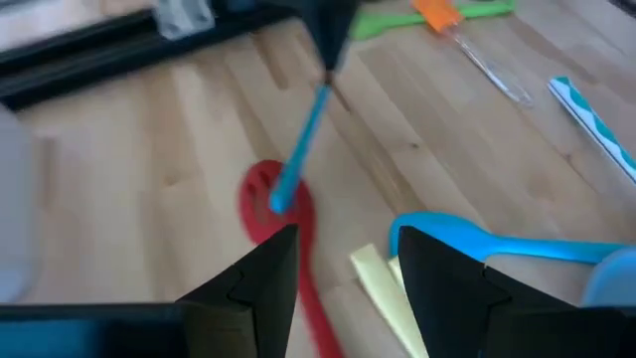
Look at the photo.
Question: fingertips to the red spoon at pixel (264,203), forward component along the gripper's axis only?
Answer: 0.118 metres

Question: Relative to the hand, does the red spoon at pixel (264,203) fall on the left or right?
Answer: Left

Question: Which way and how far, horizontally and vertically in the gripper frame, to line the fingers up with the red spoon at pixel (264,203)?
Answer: 0.051 metres to the left, then 0.039 metres down

